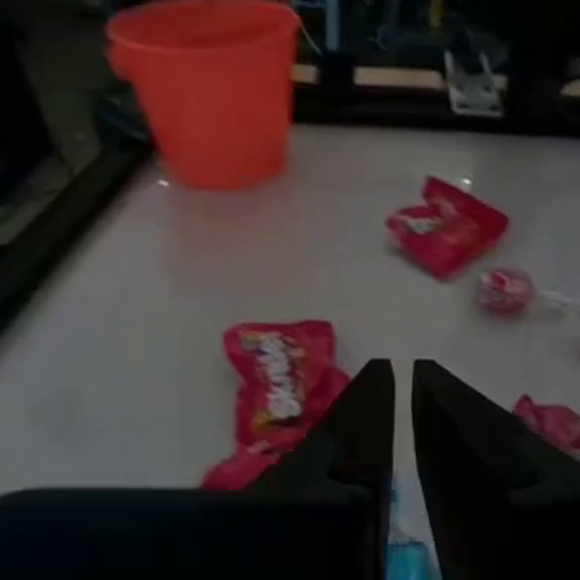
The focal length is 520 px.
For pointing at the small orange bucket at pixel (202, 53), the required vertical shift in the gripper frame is up.
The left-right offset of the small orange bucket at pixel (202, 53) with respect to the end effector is 0.122 m left.
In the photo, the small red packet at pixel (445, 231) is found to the right of the gripper.
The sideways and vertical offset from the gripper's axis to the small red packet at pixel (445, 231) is 0.048 m right and 0.028 m down.
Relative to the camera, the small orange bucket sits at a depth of 0.361 m.
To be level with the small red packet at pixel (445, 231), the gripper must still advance 0.264 m.
